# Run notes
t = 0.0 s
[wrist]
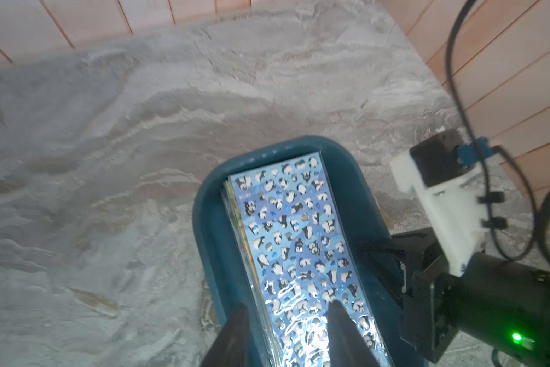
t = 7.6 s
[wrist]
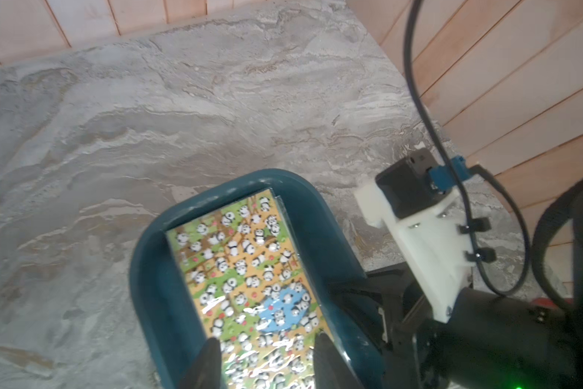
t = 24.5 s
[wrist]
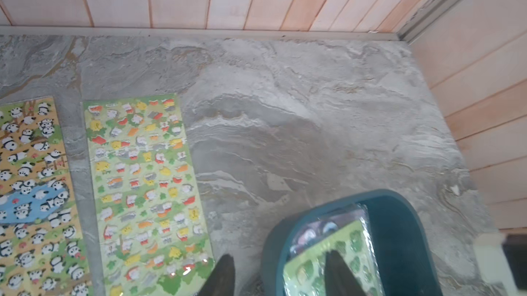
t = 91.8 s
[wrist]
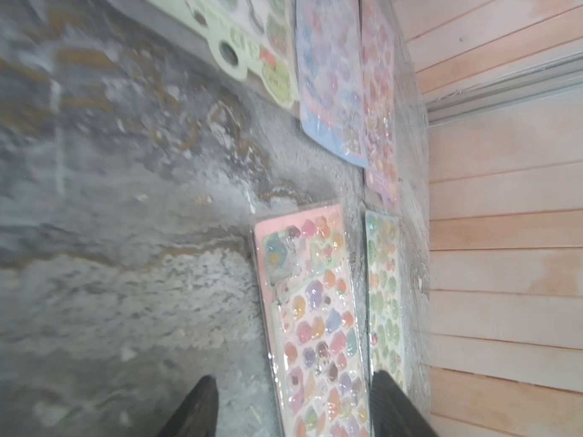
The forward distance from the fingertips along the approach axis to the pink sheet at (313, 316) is 60 mm.
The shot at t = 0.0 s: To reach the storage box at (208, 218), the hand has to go left.
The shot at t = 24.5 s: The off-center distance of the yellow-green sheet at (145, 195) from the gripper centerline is 140 mm to the left.
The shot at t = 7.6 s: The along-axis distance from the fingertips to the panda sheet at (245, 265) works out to 100 mm.
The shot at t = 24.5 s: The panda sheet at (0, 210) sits 264 mm from the gripper's fingertips.
